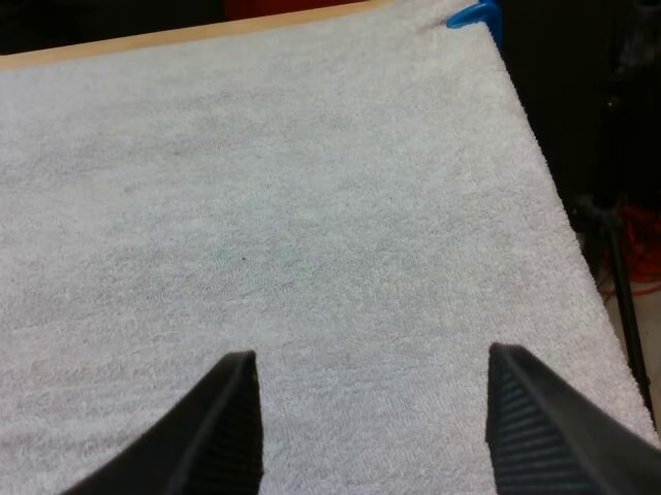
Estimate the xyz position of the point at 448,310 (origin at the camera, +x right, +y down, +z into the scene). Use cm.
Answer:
(6.9, 3.4, 39.3)

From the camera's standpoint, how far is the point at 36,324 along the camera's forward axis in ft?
1.403

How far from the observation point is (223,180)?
50.4 centimetres

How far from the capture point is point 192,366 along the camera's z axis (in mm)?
389

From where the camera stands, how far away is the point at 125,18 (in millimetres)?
748

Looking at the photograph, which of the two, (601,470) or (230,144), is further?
(230,144)

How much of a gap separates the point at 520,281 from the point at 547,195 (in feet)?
0.272

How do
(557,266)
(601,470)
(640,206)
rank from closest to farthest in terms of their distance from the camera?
(601,470)
(557,266)
(640,206)

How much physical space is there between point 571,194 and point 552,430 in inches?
44.60

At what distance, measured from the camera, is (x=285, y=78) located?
0.591 m

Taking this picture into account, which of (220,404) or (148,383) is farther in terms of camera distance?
(148,383)

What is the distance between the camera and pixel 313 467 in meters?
0.336

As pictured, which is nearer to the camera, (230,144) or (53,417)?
(53,417)

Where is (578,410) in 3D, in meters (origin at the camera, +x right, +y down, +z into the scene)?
(0.037, 0.024, 0.098)

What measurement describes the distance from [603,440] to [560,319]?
1.004ft

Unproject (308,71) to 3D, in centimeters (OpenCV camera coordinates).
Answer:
(-2.8, -17.5, 59.5)

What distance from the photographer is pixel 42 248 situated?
477 mm

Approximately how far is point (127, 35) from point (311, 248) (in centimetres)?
45.6

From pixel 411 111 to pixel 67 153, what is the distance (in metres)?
0.301

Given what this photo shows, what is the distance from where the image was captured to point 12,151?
1.862 feet

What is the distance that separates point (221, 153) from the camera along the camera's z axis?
1.736 feet

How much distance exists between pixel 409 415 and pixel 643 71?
646mm

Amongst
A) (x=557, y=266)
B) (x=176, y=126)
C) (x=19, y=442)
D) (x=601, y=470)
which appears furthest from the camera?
(x=176, y=126)
